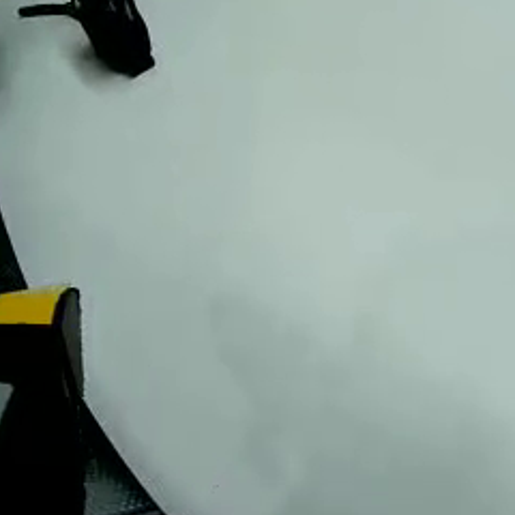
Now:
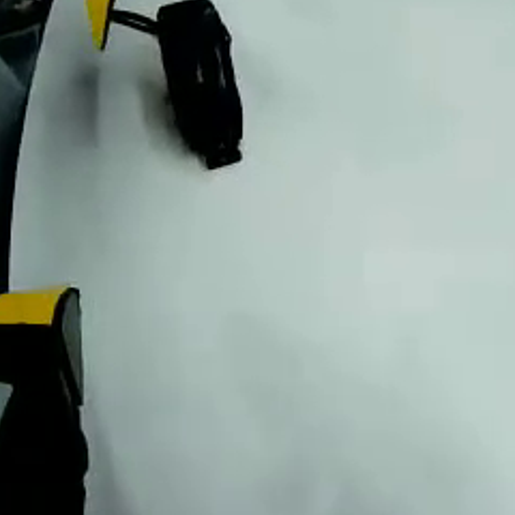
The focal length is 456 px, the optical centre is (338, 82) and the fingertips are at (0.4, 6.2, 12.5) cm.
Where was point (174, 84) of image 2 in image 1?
[93, 25]
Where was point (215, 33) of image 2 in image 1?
out of view
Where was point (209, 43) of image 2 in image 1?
out of view
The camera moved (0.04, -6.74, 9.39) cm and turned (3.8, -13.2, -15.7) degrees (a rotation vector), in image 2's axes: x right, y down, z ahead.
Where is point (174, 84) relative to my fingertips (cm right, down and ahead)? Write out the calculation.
Match in image 1: (93, 25)
Lens distortion: too large to triangulate
Estimated depth ≈ 27.7 cm
Right of the camera ≈ -10.4 cm
Down from the camera ≈ 0.1 cm
Offset = (right, down, depth) − fingertips = (-10.4, 0.1, 27.7) − (0.4, 6.2, 12.5) = (-10.8, -6.1, 15.2) cm
Between the fingers? no
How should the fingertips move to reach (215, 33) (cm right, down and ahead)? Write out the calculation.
Match in image 1: out of view, so can't triangulate
Estimated depth ≈ 27.6 cm
Right of the camera ≈ -7.7 cm
Down from the camera ≈ -3.1 cm
Offset = (right, down, depth) − fingertips = (-7.7, -3.1, 27.6) − (0.4, 6.2, 12.5) = (-8.1, -9.3, 15.1) cm
Between the fingers? no
